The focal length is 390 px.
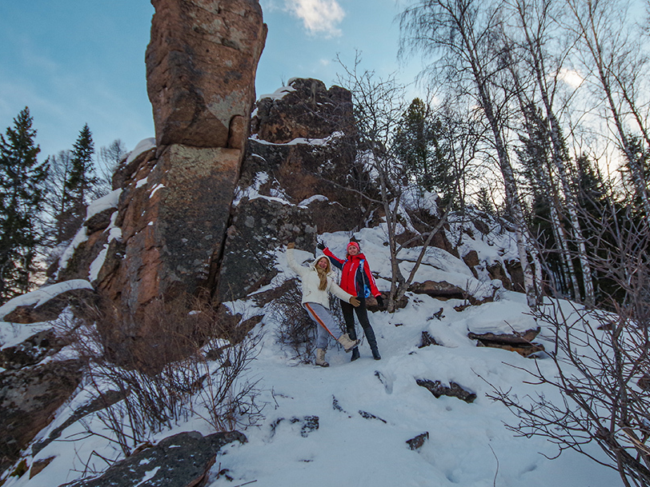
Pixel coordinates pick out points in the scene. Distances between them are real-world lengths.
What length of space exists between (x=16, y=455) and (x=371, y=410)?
19.7ft

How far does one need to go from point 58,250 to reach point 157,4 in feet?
41.5

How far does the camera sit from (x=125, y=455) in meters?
3.53

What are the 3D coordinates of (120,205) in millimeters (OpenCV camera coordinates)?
(-4804, -968, 9752)

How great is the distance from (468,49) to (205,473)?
9579mm

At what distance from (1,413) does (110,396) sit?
320 centimetres

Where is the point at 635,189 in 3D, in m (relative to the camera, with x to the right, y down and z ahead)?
(2.12, -0.37, 2.50)

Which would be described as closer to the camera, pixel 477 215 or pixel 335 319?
pixel 335 319

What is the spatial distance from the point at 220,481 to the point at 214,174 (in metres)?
6.84

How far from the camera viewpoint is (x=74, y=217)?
61.9ft

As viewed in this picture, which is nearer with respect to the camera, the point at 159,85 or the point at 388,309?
the point at 388,309

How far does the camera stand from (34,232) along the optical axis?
1797cm

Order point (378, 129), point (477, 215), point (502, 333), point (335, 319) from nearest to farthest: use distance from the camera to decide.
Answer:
point (502, 333), point (335, 319), point (378, 129), point (477, 215)

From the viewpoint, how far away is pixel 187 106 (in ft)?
28.3

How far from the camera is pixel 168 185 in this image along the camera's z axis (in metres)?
8.31

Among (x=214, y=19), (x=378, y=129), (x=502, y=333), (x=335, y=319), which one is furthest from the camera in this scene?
(x=214, y=19)

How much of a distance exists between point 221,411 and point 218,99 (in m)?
7.35

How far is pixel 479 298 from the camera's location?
26.6ft

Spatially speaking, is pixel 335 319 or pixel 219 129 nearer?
pixel 335 319

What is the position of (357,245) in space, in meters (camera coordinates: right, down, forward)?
(0.52, 0.01, 6.00)

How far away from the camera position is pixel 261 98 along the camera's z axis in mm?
10754

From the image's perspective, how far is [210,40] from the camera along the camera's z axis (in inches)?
361

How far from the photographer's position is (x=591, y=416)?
183cm
